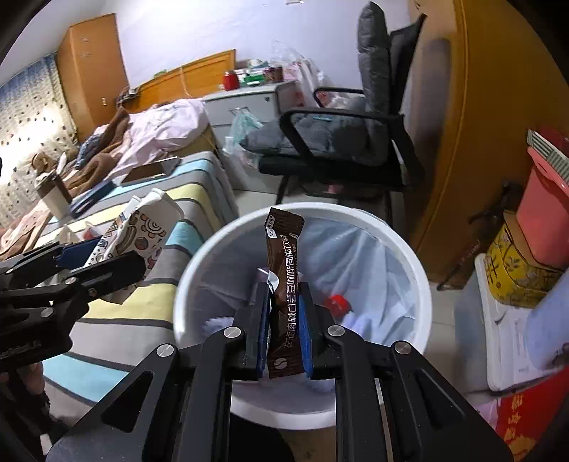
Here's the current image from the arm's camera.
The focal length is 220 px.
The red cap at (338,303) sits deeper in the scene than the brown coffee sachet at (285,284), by 17.3 centimeters.
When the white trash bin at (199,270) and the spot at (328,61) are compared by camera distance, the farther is the spot at (328,61).
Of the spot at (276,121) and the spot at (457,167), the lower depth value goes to the spot at (457,167).
